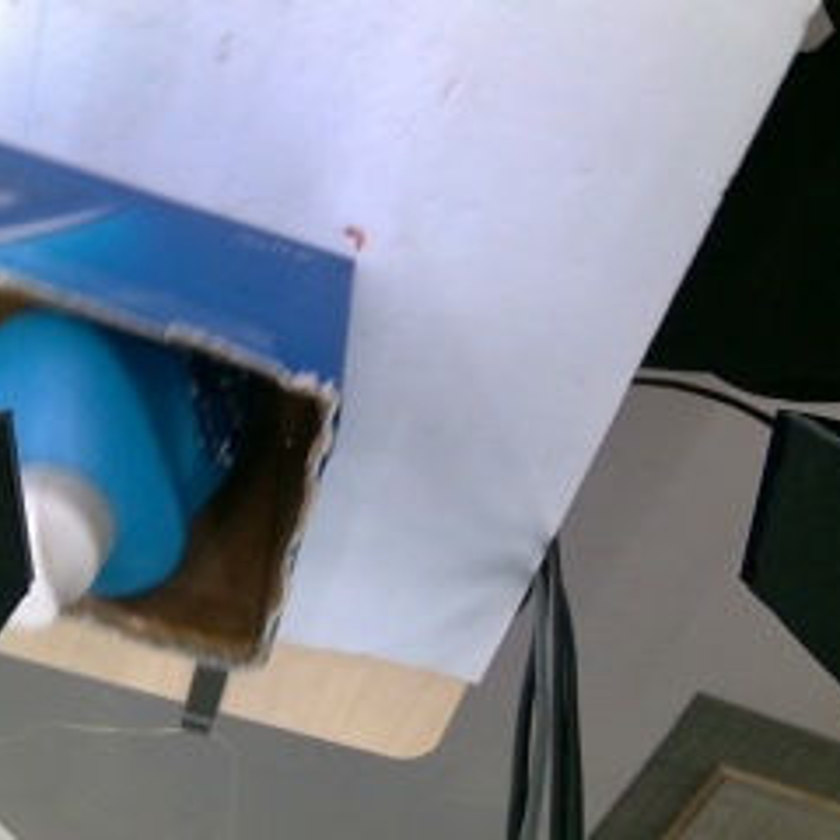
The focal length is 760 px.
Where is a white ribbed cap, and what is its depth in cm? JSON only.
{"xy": [68, 516], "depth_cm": 17.5}
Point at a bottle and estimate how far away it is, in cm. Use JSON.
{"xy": [124, 467], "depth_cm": 19.3}
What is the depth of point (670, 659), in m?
1.184
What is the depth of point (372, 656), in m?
0.427
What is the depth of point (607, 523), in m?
1.089
